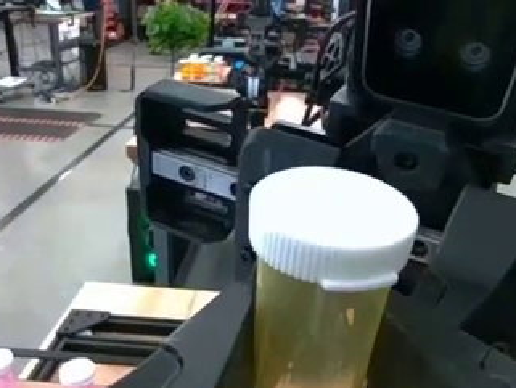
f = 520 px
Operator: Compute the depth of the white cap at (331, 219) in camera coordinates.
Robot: Around 8.5 cm
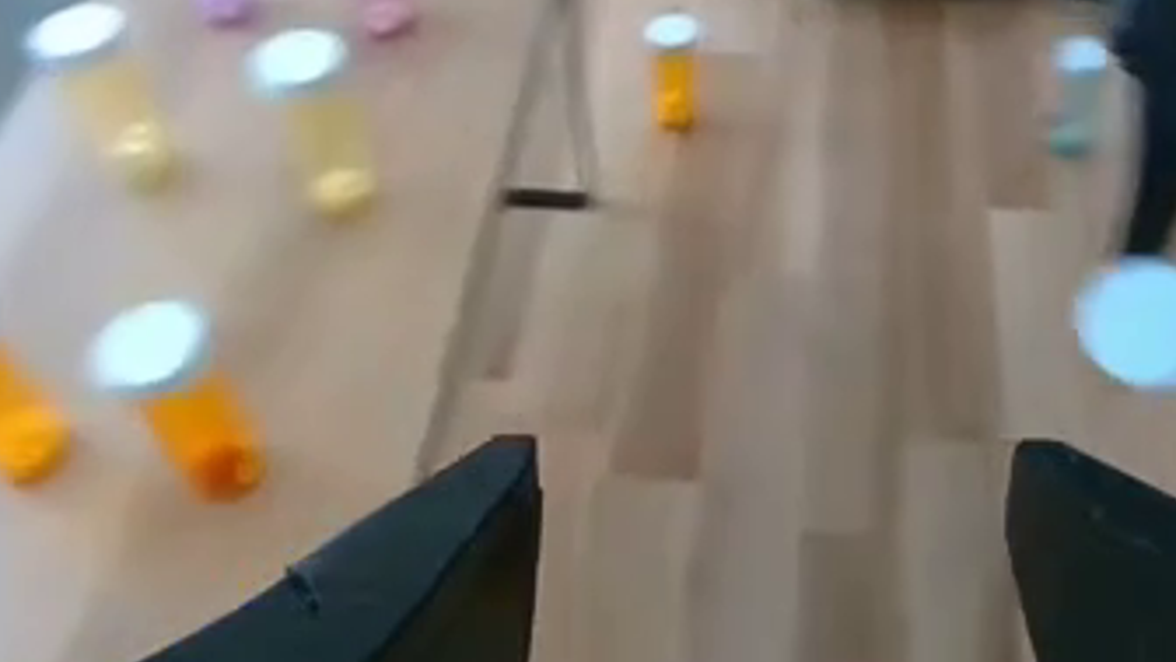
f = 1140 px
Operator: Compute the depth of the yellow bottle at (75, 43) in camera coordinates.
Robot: Around 35.4 cm
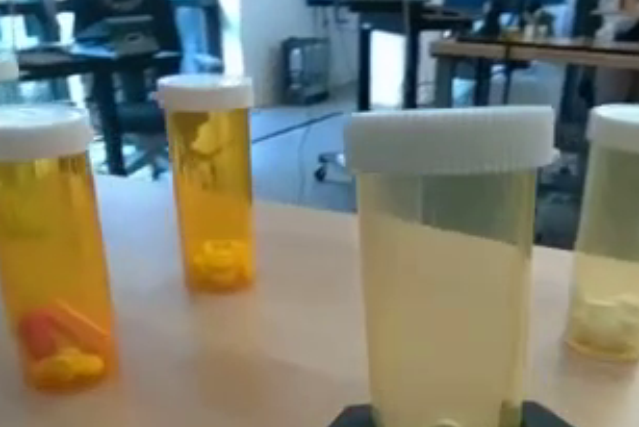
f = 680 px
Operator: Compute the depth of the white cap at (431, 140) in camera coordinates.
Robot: Around 7.7 cm
